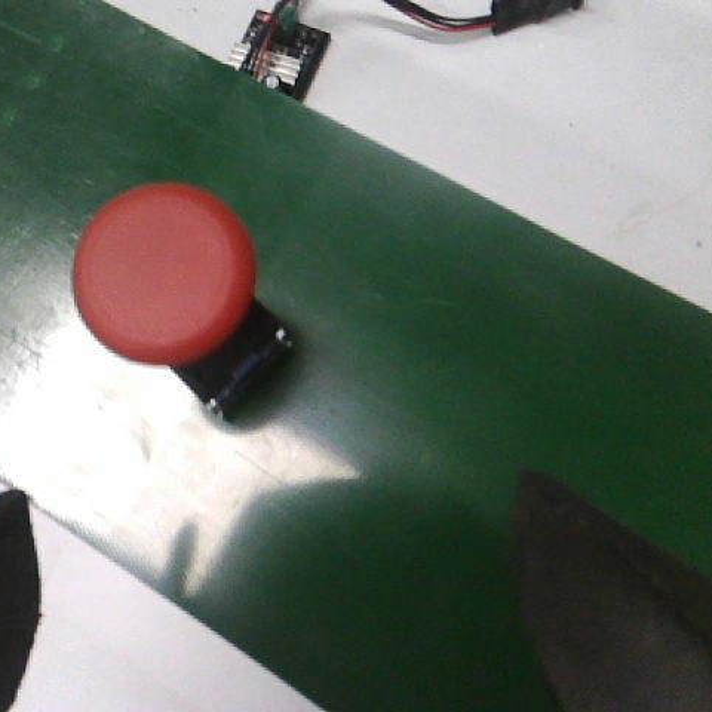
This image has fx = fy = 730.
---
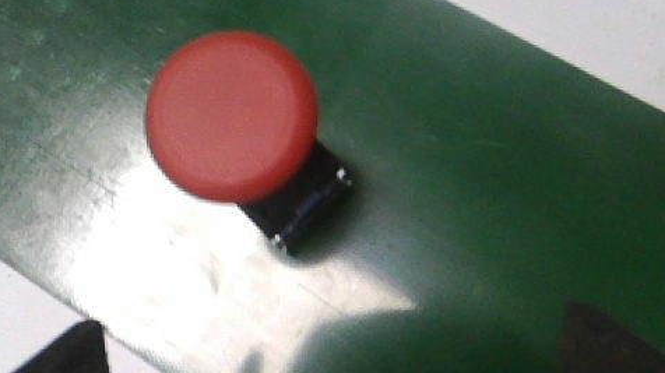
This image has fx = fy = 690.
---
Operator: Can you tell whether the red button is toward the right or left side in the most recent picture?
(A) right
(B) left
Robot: (B)
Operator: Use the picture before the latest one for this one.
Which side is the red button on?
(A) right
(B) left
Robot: (B)
